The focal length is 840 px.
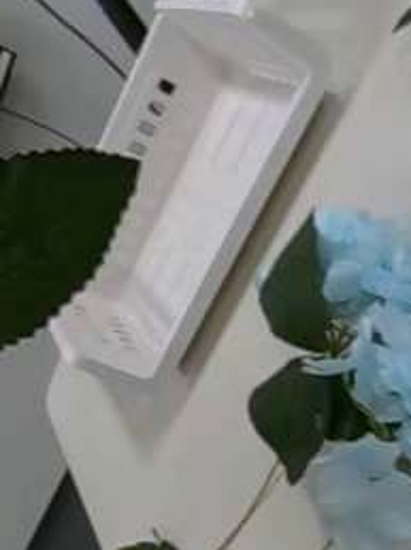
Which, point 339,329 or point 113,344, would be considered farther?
point 113,344

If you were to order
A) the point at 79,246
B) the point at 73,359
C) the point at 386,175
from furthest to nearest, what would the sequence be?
the point at 73,359, the point at 386,175, the point at 79,246

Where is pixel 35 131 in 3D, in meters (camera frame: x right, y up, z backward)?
(-0.492, 0.409, -2.476)

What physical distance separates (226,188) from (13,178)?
79.0 cm

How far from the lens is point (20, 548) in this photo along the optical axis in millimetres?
2965

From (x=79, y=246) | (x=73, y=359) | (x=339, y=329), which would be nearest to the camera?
(x=79, y=246)

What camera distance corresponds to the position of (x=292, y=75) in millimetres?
883

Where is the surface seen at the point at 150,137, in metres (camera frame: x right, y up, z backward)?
(-0.068, 0.159, -1.040)

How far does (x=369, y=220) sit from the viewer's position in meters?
0.613

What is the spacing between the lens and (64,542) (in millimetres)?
2757

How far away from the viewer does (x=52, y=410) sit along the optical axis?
3.823 ft

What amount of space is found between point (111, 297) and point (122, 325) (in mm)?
66

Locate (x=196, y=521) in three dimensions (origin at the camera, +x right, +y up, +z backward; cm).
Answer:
(-0.6, -22.1, -74.3)

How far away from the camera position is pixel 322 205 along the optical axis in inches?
30.75

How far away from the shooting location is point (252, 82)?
0.975 m

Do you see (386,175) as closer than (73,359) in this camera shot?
Yes

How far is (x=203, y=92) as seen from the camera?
3.415 ft

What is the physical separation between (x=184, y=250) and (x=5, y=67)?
1.527 metres

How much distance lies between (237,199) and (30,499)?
7.537ft

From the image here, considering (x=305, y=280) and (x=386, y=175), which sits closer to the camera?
(x=305, y=280)

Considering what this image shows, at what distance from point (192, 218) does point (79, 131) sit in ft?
5.344

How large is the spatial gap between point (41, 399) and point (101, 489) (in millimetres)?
1924

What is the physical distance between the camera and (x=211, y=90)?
3.415 feet
